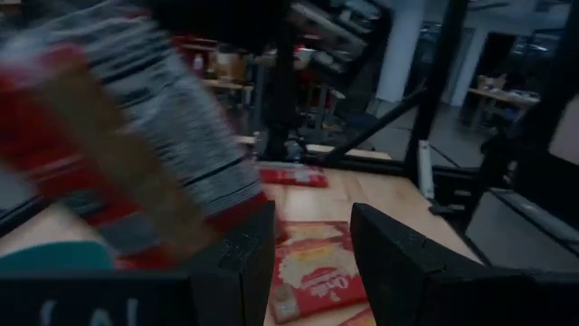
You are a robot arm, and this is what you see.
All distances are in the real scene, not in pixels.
| d(pixel (370, 279), pixel (258, 141)) | 748 millimeters |
| nearer to lens (pixel (258, 141) / pixel (266, 287)) | pixel (266, 287) |
| depth to pixel (482, 60) | 4861 millimeters |
| pixel (370, 279) distance from viewpoint | 87 millimeters |
| distance camera to pixel (140, 78) | 122 millimeters |
| pixel (358, 101) observed depth | 3438 millimeters |
| viewer distance to pixel (147, 31) | 123 millimeters |
| pixel (147, 31) ↔ pixel (358, 101) distance | 3493 millimeters |
